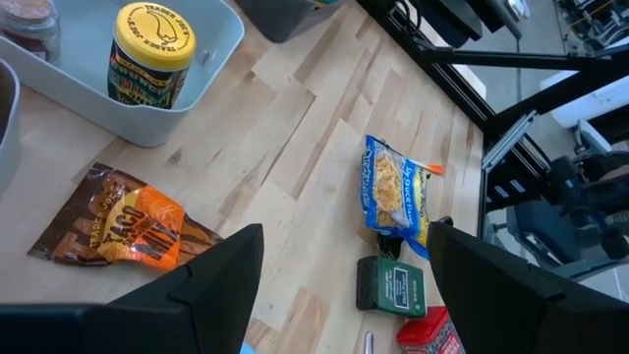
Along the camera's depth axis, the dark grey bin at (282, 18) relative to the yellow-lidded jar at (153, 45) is farther.
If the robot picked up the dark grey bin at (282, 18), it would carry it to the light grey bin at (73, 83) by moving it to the left in the frame.
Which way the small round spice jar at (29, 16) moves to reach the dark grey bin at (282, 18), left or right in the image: right.
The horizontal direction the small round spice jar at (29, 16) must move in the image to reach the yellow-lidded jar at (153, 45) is right.
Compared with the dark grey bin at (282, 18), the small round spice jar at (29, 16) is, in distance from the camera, closer.
